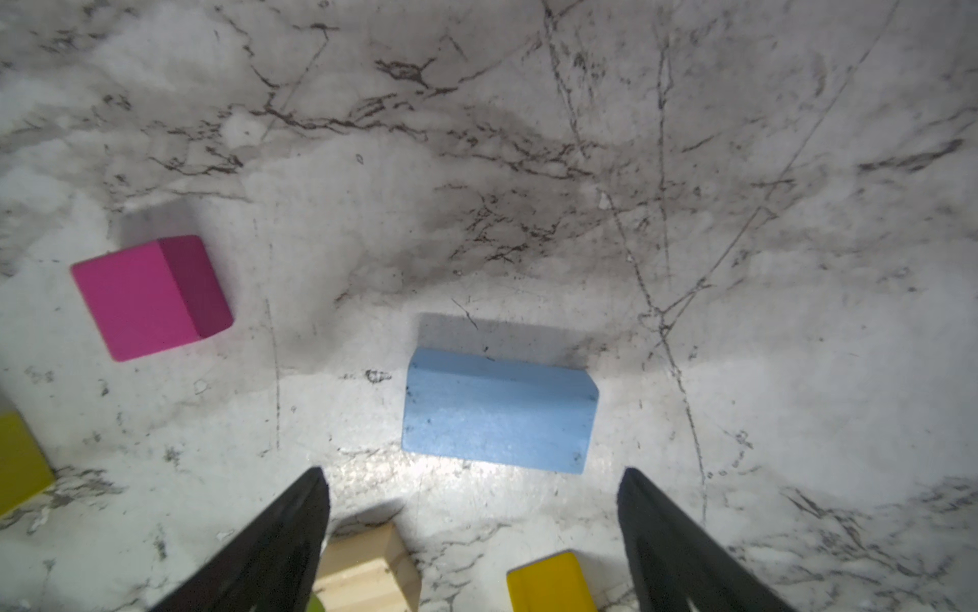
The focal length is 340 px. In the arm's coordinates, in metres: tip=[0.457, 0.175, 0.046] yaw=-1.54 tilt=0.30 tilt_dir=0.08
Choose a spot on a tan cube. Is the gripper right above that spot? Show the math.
Tan cube: at (368, 579)
Spot straight below the gripper: (472, 452)
Offset right in the image ≈ -0.037 m
Offset up in the image ≈ -0.048 m
Image right, in the arm's axes = (cos(yaw), sin(yaw)) = (cos(-1.54), sin(-1.54)) = (0.031, -1.000)
Image up, in the arm's axes = (-sin(yaw), cos(yaw)) = (1.000, 0.031)
Move = offset right × image right + offset up × image up = -0.037 × (0.031, -1.000) + (-0.048) × (1.000, 0.031) = (-0.049, 0.036) m
Goal = tip + move = (0.457, 0.175) + (-0.049, 0.036) = (0.408, 0.211) m
Distance to move = √((-0.049)² + 0.036²) = 0.061 m
Lined up (within 0.02 m)? 0.061 ≥ 0.02, so no
